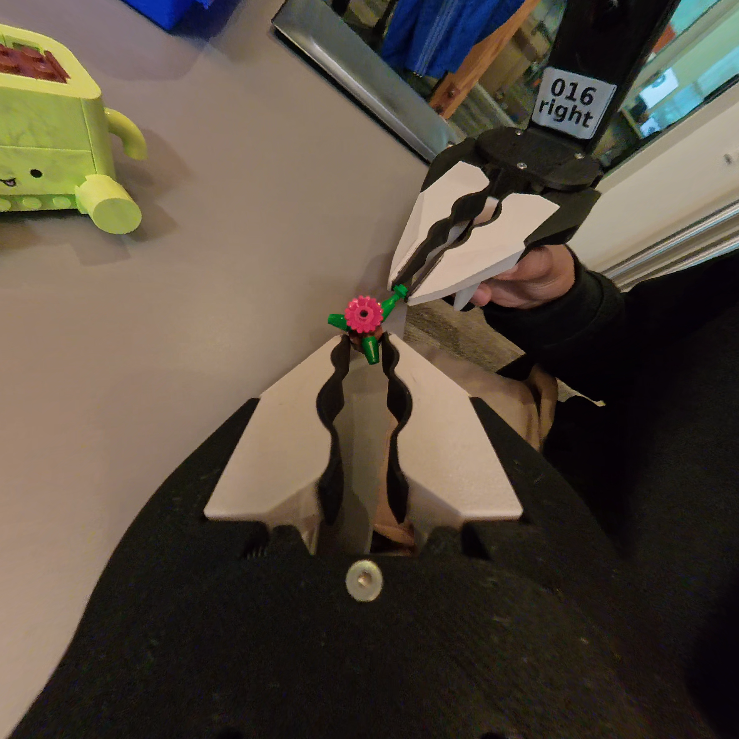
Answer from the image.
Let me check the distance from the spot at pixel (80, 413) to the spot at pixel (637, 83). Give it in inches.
155

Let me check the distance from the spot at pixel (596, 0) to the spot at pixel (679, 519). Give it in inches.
11

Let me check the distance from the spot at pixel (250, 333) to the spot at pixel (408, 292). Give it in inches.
3

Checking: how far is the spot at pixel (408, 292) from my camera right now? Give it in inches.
6

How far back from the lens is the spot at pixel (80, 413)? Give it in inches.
4

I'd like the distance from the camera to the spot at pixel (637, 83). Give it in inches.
96

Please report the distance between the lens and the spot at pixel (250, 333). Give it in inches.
6

